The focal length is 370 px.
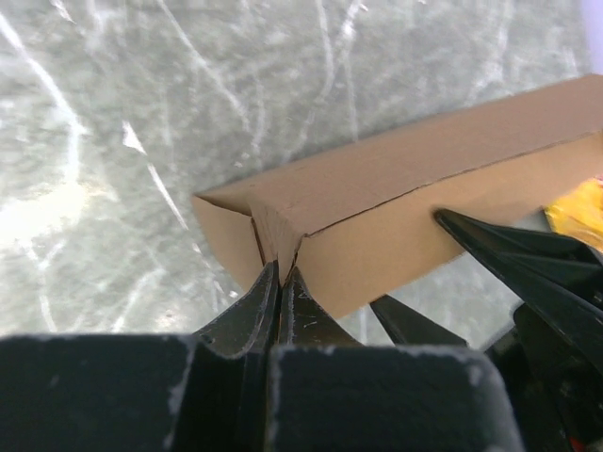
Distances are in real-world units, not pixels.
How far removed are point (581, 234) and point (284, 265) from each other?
20.35 inches

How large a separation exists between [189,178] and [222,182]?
0.029m

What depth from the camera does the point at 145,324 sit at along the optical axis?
320 mm

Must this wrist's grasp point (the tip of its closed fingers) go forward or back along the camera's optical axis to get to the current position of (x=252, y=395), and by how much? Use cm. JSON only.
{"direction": "back", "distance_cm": 9.4}

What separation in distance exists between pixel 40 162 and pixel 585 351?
1.155 feet

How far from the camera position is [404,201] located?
0.185 meters

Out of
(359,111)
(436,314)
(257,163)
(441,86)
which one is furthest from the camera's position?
(436,314)

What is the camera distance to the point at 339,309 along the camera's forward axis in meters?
0.185

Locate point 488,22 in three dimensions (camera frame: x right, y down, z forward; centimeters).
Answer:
(22.6, -24.8, 43.8)

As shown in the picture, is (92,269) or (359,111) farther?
(359,111)

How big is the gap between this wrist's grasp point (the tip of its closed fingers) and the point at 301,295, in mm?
44

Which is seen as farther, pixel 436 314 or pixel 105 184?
pixel 436 314

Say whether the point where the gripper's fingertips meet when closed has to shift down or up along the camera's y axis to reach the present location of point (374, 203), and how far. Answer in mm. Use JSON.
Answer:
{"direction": "up", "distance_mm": 29}

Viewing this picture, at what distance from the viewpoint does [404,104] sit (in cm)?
40.2

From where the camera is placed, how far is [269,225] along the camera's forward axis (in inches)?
7.07

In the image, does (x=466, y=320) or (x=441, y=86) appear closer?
(x=441, y=86)

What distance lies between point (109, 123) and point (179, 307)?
165mm

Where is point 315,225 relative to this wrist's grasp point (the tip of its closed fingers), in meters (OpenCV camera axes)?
(0.012, -0.019, 0.013)

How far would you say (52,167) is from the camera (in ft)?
0.916

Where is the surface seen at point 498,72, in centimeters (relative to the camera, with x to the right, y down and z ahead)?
(24.7, -19.3, 45.3)

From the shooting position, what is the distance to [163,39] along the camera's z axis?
0.300 m

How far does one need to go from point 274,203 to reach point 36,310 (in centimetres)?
23.6

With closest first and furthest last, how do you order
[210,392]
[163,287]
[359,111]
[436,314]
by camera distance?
1. [210,392]
2. [163,287]
3. [359,111]
4. [436,314]

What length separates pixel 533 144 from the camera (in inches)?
8.40

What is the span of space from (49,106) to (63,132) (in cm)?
2.0

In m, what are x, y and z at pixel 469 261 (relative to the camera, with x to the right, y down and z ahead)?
(0.217, 0.042, 0.470)

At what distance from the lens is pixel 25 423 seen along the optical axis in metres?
0.030
